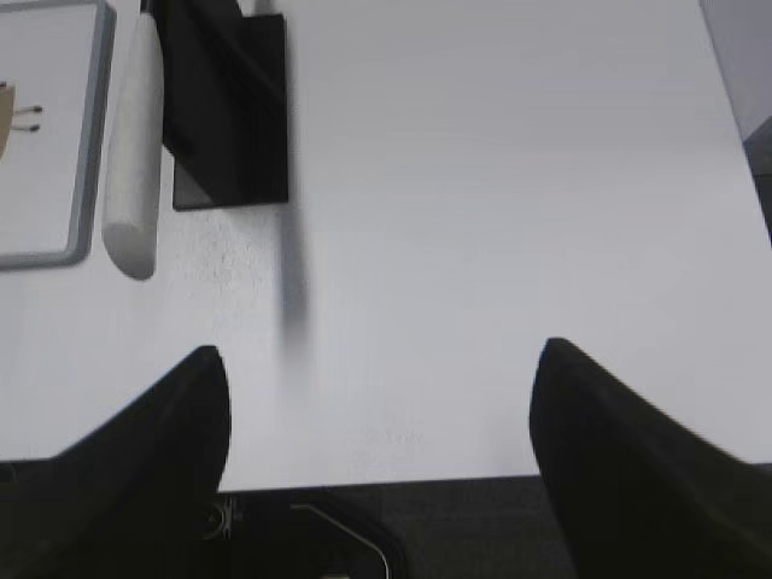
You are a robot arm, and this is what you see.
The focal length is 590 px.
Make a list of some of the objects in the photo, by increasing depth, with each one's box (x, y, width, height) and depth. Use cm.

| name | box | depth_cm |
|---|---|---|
| white cylindrical roll | [103, 12, 61, 268] | 24.6 |
| black metal stand | [147, 0, 141, 210] | 36.7 |
| gray rectangular tray | [0, 0, 116, 271] | 39.3 |

